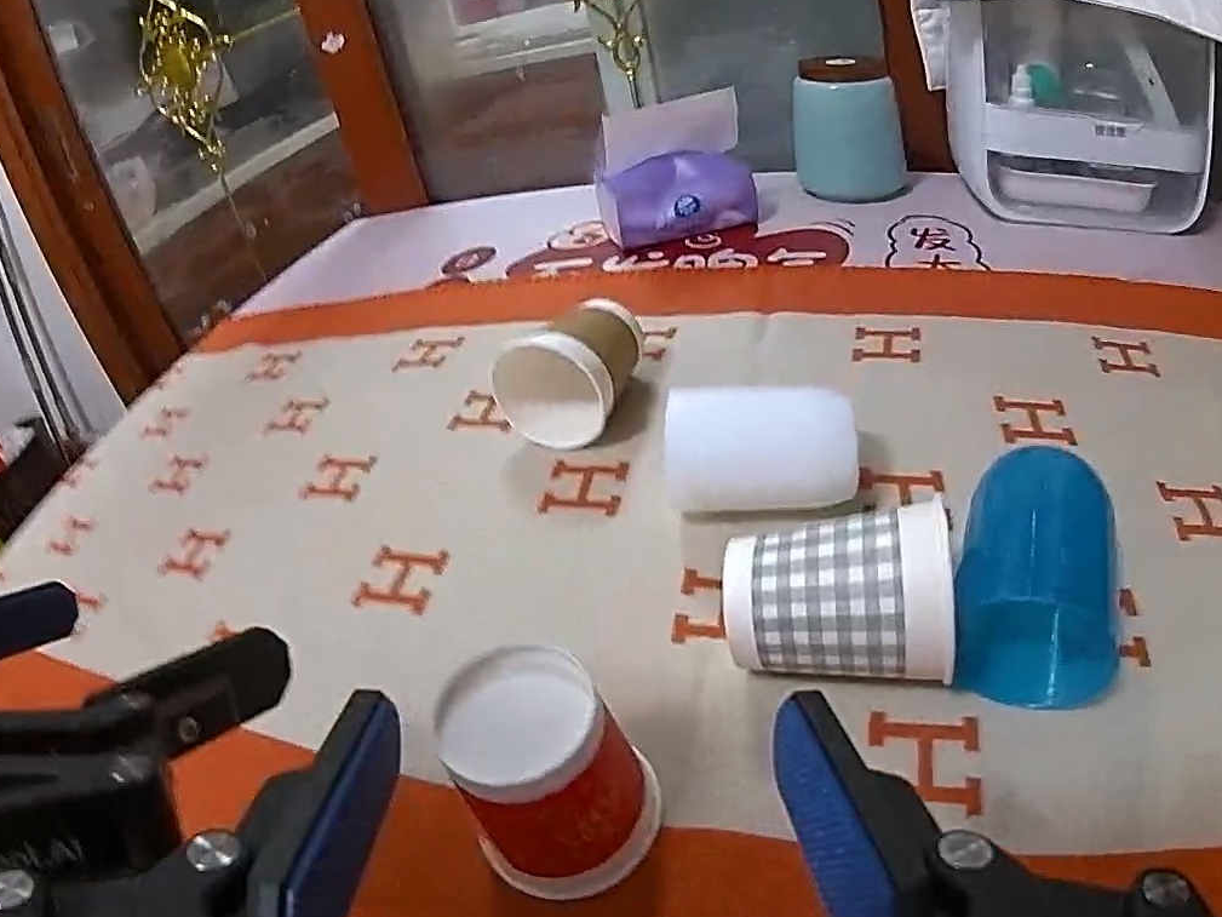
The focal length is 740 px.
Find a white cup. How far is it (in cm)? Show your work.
Position in the image: (761, 451)
Edge pixels: (664, 453), (857, 449)
Size in the image = √((857 − 664)² + (453 − 449)²) = 193 px
True size ≈ 9.1 cm
Distance = focal length × true size / size in the image = 740 × 9.1 / 193 = 34.9 cm
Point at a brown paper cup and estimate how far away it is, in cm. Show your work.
Position in the image: (567, 391)
Edge pixels: (507, 419), (642, 342)
Size in the image = √((642 − 507)² + (419 − 342)²) = 155 px
True size ≈ 9.6 cm
Distance = focal length × true size / size in the image = 740 × 9.6 / 155 = 45.8 cm
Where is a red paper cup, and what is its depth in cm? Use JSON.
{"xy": [554, 779], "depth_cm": 20.5}
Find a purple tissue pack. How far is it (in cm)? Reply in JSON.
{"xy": [675, 195], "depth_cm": 62.4}
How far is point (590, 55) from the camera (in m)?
0.76
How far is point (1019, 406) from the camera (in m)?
0.39
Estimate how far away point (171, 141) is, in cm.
106.9
